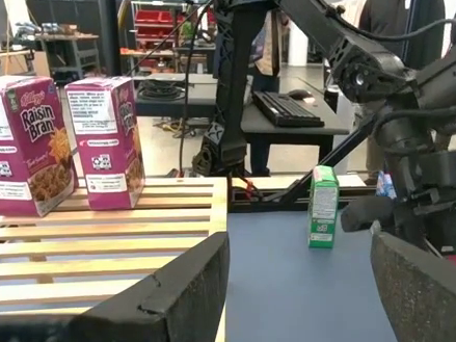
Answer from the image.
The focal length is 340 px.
the pink Raisin Bran box located at [8, 104] along-axis offset from the jaw tips (inches) = 7.3
the pink cereal box located at [100, 97] L-R distance from jaws (inches; use signs: + is right) = -6.3
the pink Raisin Bran box located at [8, 104] side-to-side offset from the fingertips (inches; positive means right) = -9.0
forward end effector travel left to the pink cereal box located at [100, 97] (inches) = 8.0
